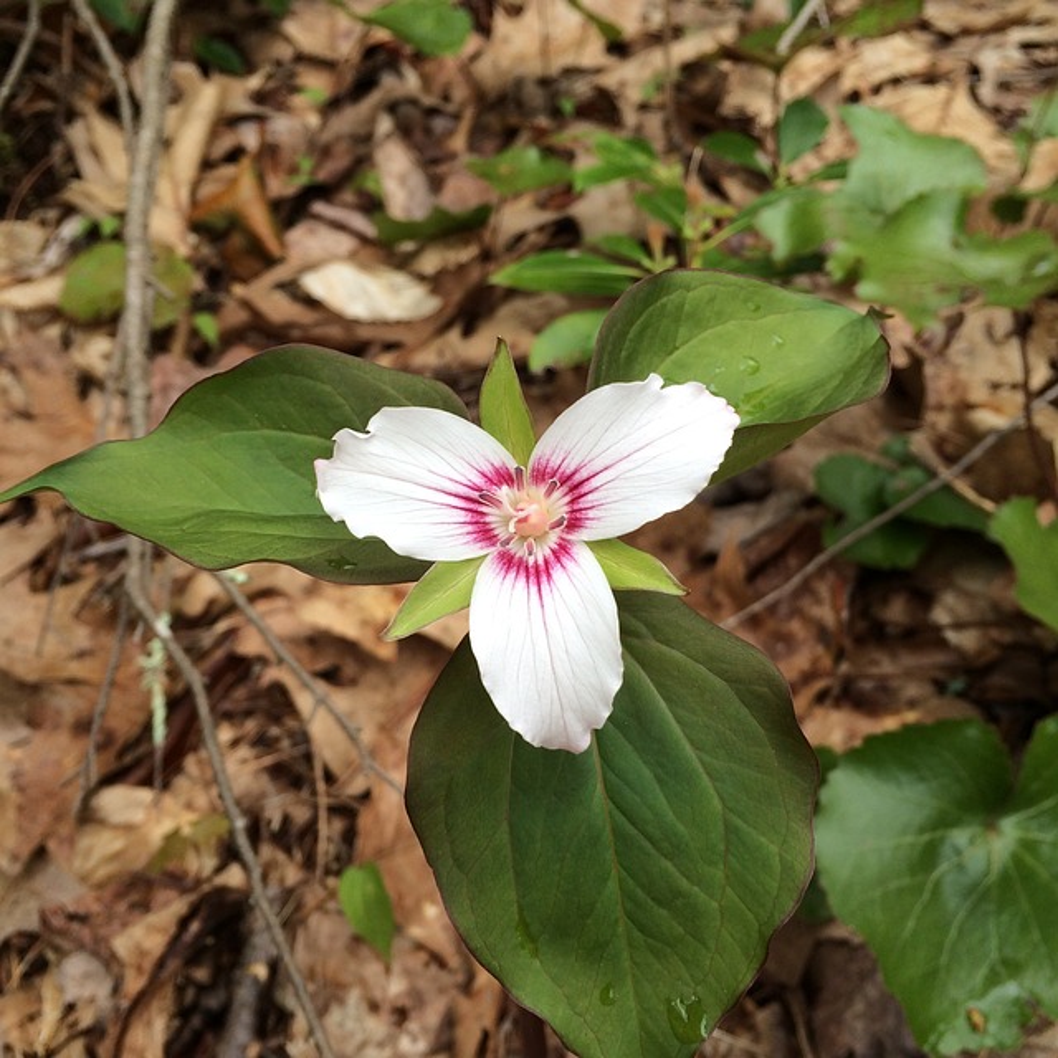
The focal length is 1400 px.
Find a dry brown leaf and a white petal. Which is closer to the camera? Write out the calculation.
Dry brown leaf: pixel (126, 832), depth ≈ 31.2 cm
White petal: pixel (548, 643), depth ≈ 19.4 cm
Compare the depths: 19.4 < 31.2
Closer to the camera: white petal
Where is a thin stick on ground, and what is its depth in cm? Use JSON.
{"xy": [306, 681], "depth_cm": 28.9}
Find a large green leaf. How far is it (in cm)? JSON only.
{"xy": [746, 351], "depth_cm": 21.7}
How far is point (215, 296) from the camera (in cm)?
39.7
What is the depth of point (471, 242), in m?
0.40
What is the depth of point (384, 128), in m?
0.43
